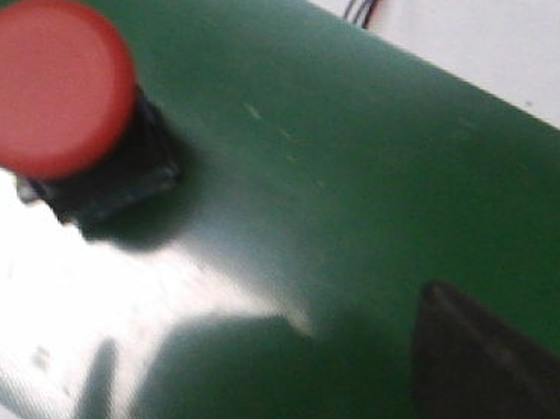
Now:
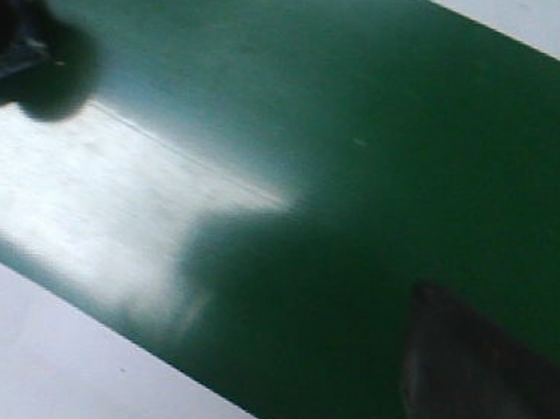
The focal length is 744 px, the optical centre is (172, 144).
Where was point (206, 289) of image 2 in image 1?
out of view
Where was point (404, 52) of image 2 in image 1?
out of view
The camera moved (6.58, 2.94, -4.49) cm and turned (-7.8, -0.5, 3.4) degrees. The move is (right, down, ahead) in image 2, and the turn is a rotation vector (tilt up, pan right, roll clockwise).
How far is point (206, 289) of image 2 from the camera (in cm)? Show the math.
Same point in image 1: out of view, so can't triangulate
Depth by eye ≈ 24.7 cm
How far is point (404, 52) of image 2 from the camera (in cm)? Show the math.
Same point in image 1: out of view, so can't triangulate
Depth by eye ≈ 24.8 cm
